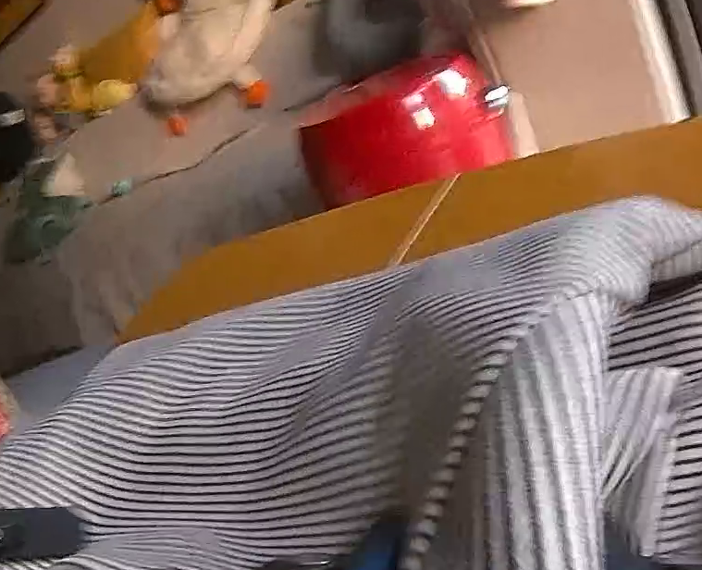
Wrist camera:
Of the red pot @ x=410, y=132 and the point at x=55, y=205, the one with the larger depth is the point at x=55, y=205.
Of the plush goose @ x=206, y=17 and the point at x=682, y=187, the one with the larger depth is the plush goose @ x=206, y=17.
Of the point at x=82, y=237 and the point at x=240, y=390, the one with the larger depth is the point at x=82, y=237.
